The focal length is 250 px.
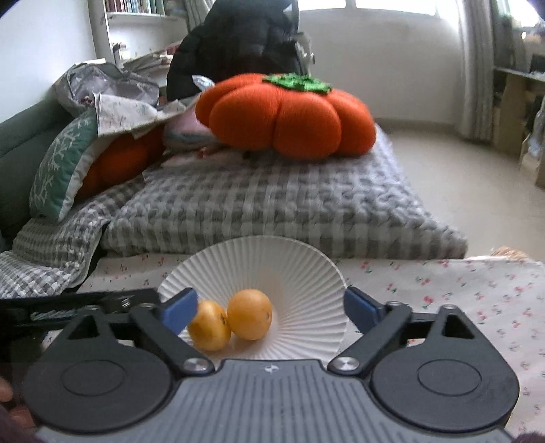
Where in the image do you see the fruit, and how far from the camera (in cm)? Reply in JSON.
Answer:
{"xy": [249, 319], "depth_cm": 21.9}

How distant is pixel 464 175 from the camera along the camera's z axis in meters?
1.172

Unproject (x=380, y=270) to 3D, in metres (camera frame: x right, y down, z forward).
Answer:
(0.136, 0.048, 0.292)

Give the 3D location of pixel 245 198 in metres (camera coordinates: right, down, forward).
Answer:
(-0.037, -0.048, 0.366)

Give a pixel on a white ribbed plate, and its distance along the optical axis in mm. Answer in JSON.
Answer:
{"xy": [300, 272], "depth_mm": 279}

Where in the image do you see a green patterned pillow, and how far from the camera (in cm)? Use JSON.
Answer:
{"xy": [61, 163], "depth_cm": 40.4}

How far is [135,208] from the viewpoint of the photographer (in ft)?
1.342

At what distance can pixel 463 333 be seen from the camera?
6.5cm

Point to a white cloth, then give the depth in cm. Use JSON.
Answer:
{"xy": [460, 293], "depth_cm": 24.0}

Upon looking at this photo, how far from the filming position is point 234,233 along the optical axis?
0.352 meters

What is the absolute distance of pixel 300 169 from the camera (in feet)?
1.322

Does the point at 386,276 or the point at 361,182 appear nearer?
the point at 386,276

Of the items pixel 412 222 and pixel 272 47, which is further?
pixel 272 47

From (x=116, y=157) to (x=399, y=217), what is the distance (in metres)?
0.611

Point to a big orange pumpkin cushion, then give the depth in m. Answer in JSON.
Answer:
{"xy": [290, 116], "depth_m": 0.370}

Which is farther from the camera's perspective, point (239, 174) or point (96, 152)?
point (96, 152)

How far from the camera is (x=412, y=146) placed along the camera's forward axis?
1570 mm

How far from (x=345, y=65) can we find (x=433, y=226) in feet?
6.654

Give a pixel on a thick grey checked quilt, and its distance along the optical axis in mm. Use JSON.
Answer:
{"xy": [273, 208], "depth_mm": 346}

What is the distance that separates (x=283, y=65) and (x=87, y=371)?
998mm

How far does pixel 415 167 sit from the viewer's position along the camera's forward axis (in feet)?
4.367

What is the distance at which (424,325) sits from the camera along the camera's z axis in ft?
0.250

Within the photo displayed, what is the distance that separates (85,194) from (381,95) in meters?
2.198
